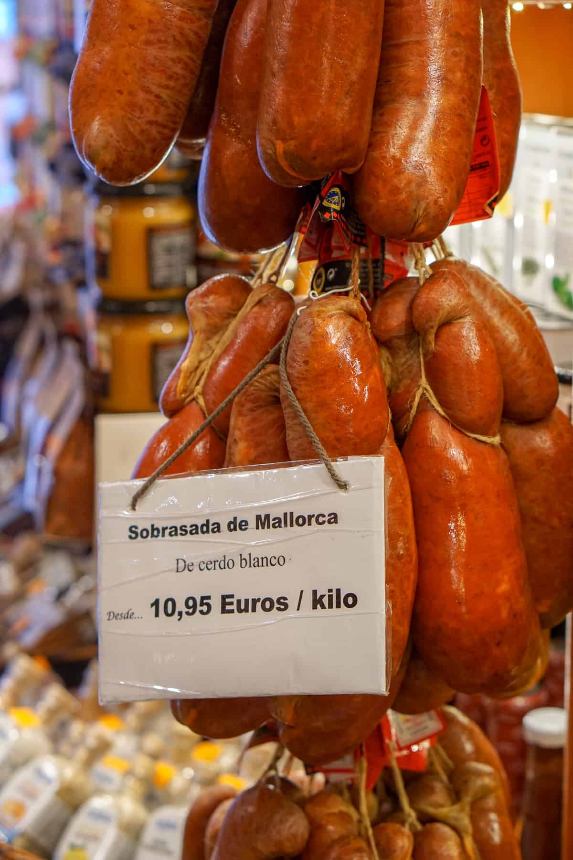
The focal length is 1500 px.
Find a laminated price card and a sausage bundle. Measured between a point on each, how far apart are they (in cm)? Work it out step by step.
Laminated price card: at (243, 583), depth: about 94.8 cm
Sausage bundle: at (478, 481), depth: about 98.4 cm
Difference across the image: about 16.5 cm
Depth difference = 98.4 - 94.8 = 3.6 cm
Total distance = sqrt(difference across the image^2 + depth difference^2) = sqrt(16.5^2 + 3.6^2) = 16.9 cm
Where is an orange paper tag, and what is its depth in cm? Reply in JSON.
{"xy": [480, 169], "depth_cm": 104.6}
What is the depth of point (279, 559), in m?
0.94
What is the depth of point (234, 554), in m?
0.95
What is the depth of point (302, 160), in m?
0.95
